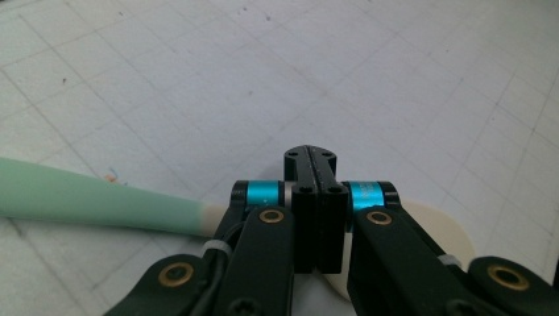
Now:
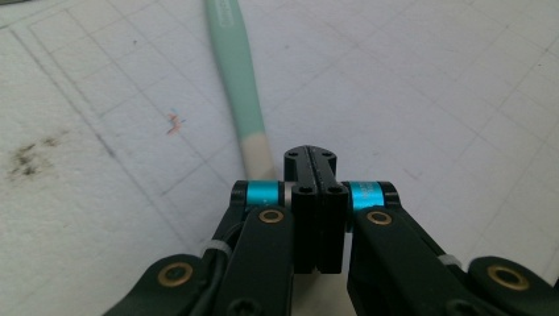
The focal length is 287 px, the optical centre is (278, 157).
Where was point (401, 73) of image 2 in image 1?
[371, 125]
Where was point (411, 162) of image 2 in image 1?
hidden
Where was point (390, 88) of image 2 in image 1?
[361, 142]
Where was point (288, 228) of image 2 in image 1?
on the gripper
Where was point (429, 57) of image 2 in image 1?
[396, 108]
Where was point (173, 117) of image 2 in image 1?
[112, 180]
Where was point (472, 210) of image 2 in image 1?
hidden
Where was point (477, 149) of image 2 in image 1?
[449, 209]
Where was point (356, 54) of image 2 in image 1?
[325, 103]
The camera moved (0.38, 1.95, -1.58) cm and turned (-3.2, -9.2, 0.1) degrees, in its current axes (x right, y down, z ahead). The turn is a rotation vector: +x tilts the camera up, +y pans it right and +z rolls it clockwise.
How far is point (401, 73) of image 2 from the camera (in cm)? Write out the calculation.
Match in image 1: (371, 125)
Lens distortion: small
Without the rotation = (371, 125) rotated by (3.2, 9.2, -0.1) degrees = (426, 106)
Disparity in y = 106 - 73 = 33 px
Pixels from centre = 106 - 157 = -51 px
Depth = (focal length × move down - pixels from centre × move ahead) / disparity = (287 × 1.95 - (-51) × (-1.58)) / 33 = (559.65 - 80.58) / 33 = 479.07 / 33 = 14.5 cm
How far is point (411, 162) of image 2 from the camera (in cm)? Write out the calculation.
Match in image 1: hidden, so can't triangulate
Estimated depth ≈ 12.2 cm
